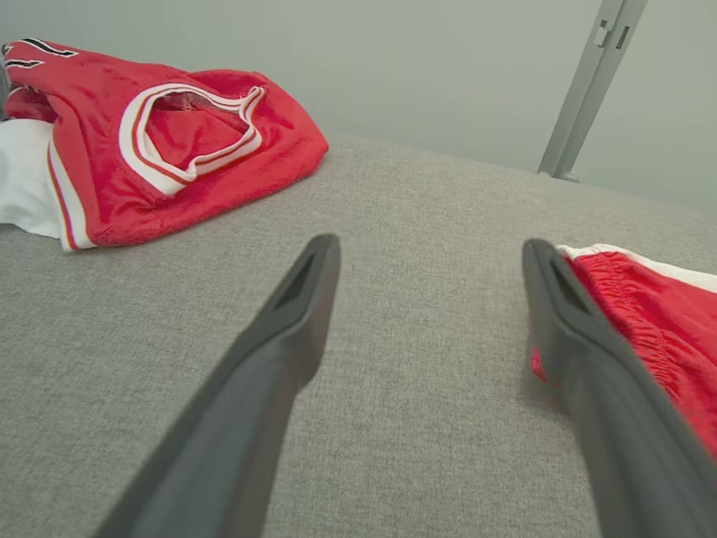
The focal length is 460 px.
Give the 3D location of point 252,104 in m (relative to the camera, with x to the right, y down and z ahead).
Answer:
(-0.087, -0.135, 0.373)

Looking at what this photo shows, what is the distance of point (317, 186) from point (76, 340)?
184 mm

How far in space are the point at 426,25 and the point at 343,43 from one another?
12.6 centimetres

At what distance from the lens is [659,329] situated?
20.4 centimetres

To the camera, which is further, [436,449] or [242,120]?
[242,120]

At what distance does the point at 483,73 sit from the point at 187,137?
1.625 feet

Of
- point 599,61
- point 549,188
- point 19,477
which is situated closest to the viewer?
point 19,477

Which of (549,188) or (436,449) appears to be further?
(549,188)

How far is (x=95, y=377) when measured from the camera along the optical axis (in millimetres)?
214

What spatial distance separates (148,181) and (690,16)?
0.739m

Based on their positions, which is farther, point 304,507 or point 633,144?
point 633,144

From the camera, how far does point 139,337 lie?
9.10 inches

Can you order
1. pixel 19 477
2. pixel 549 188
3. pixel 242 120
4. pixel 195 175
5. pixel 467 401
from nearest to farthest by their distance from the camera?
pixel 19 477 → pixel 467 401 → pixel 195 175 → pixel 242 120 → pixel 549 188

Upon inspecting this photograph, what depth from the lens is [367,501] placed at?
0.623ft

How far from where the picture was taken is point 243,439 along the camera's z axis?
0.222 ft

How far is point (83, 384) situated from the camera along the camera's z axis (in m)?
0.211

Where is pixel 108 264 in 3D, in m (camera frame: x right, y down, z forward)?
(-0.136, -0.003, 0.263)

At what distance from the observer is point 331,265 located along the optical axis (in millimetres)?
97

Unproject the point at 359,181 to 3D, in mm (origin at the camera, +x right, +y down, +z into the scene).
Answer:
(1, -71, 365)

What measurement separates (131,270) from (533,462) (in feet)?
0.747

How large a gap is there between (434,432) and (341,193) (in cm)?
19.5

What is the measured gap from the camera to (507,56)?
63.6cm

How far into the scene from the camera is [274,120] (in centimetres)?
38.8
